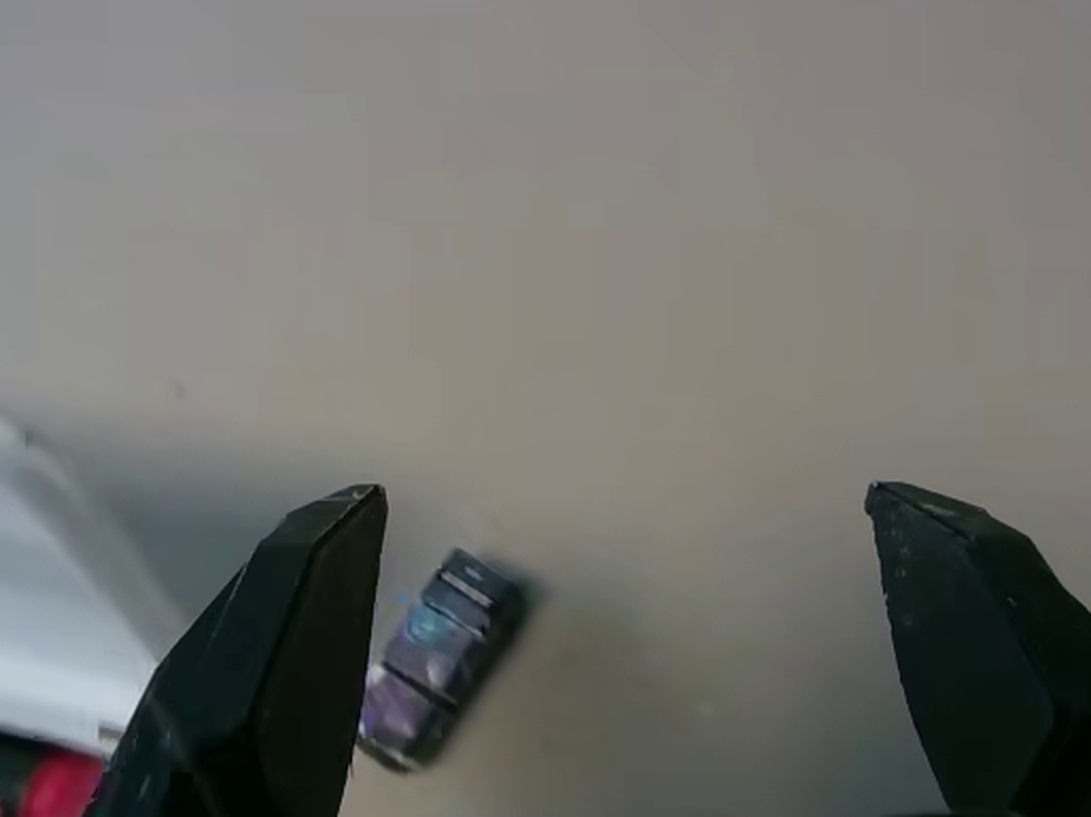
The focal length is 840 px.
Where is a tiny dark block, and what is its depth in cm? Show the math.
Position in the image: (440, 654)
Endpoints: (374, 756), (499, 566)
Span in the image = √((499 - 374)² + (756 - 566)²) = 227 px
Actual span ≈ 4.4 cm
Depth = focal length · actual span / span in the image = 840 · 4.4 / 227 = 16.3 cm
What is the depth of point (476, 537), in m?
0.189
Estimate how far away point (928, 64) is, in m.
0.229
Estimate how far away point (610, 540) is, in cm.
18.3
